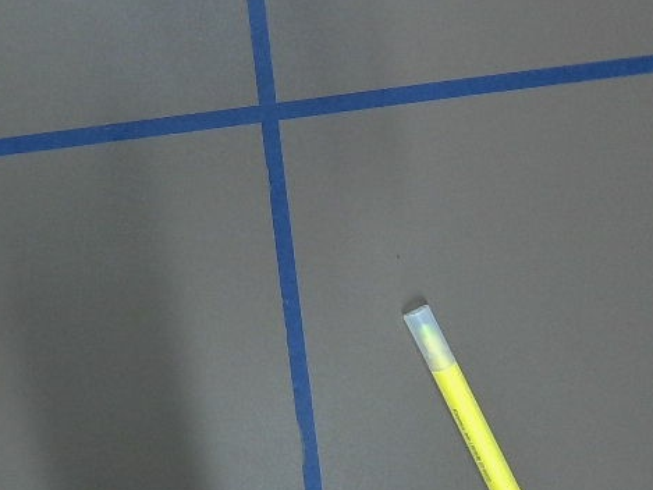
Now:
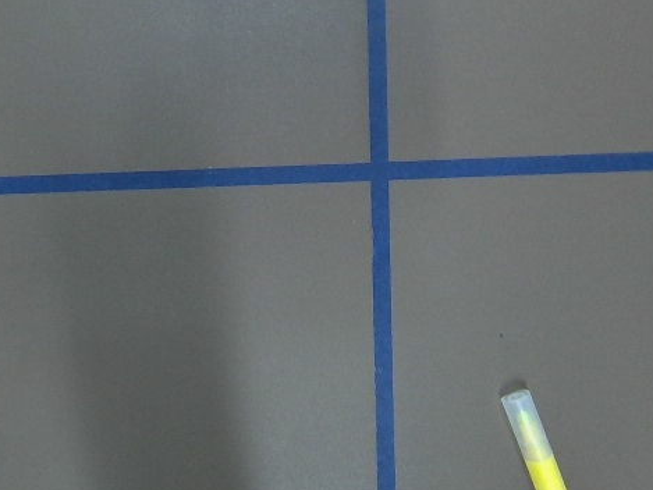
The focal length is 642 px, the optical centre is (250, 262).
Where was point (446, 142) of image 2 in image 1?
[328, 79]
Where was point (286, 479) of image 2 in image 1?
[209, 415]
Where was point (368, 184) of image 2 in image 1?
[259, 125]
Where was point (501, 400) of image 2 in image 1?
[404, 317]
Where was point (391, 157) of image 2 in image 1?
[278, 99]
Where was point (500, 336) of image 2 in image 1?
[397, 257]
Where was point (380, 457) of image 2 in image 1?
[296, 384]
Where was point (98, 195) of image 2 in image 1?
[3, 159]
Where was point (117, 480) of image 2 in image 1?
[47, 434]
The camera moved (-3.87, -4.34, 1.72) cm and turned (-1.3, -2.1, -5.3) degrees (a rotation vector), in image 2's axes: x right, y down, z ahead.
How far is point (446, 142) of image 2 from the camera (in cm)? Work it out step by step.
In image 1: (328, 79)
Lens distortion: small
With the camera's turn undone = (328, 79) rotated by (1.3, 2.1, 5.3) degrees = (370, 71)
Parallax in x = 370 - 446 = -76 px
Pixels from centre = 370 - 250 = 120 px
Depth = (focal length × move right - pixels from centre × move ahead) / parallax = (642 × (-3.87) - 120 × 1.72) / (-76) = (-2484.54 - 206.4) / (-76) = -2690.94 / (-76) = 35.4 cm
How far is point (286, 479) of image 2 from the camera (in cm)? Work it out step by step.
In image 1: (209, 415)
Lens distortion: small
With the camera's turn undone = (209, 415) rotated by (1.3, 2.1, 5.3) degrees = (220, 396)
Parallax in y = 396 - 479 = -83 px
Pixels from centre = 396 - 262 = 134 px
Depth = (focal length × move down - pixels from centre × move ahead) / parallax = (642 × (-4.34) - 134 × 1.72) / (-83) = (-2786.28 - 230.48) / (-83) = -3016.76 / (-83) = 36.3 cm
